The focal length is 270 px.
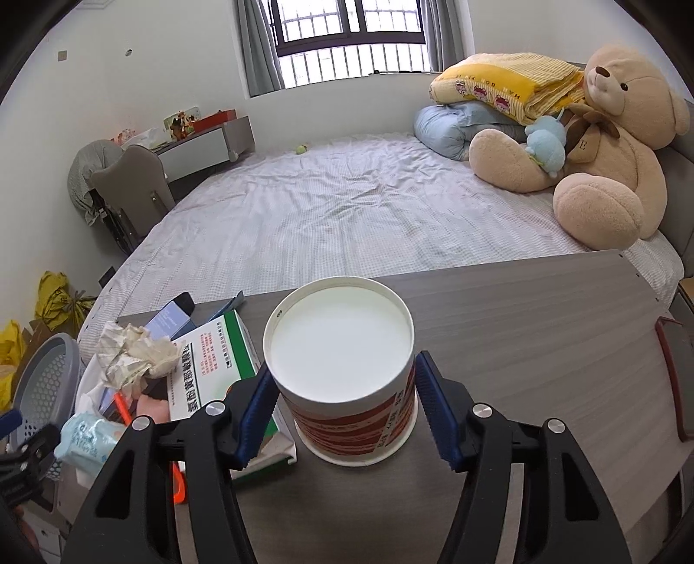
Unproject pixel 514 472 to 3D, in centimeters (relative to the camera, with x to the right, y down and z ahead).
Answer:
(10.7, 11.4, 11.9)

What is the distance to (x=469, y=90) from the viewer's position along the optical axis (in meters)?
0.75

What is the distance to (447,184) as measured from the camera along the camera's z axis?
0.70 metres

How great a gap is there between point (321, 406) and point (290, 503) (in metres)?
0.11

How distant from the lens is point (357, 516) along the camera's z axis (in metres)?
0.12

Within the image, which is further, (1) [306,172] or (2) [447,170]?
(1) [306,172]

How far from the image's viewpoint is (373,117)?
53.26 inches

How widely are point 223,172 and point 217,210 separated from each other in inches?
23.69

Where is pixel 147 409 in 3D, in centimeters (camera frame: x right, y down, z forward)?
(-14.9, 8.4, 14.4)

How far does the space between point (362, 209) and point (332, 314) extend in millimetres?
555

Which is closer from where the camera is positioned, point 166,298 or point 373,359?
point 373,359

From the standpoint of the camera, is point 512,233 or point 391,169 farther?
point 391,169

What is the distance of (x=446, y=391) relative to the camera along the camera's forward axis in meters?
0.08

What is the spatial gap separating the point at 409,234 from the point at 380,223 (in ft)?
0.25

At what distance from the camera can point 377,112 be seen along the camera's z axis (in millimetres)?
1333

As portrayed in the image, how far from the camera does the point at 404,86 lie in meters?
1.23

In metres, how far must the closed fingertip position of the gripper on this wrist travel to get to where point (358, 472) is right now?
0.07

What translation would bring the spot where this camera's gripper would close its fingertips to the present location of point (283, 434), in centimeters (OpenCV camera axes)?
(-4.0, 4.7, 1.2)

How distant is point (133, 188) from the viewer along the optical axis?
2.892 ft

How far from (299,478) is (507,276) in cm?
26.6

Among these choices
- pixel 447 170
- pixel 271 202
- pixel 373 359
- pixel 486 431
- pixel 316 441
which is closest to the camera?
pixel 486 431

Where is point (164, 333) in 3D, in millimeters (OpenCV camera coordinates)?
(-176, 36, 210)

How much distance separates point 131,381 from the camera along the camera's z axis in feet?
0.47

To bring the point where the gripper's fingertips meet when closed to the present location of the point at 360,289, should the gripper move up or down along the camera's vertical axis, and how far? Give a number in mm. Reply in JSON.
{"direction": "up", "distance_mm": 39}

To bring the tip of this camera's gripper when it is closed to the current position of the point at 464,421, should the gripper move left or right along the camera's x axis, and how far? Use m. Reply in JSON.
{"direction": "right", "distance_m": 0.034}

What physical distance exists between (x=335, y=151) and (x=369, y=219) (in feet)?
2.54

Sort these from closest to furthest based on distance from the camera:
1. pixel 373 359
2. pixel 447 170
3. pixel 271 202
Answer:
pixel 373 359 < pixel 271 202 < pixel 447 170
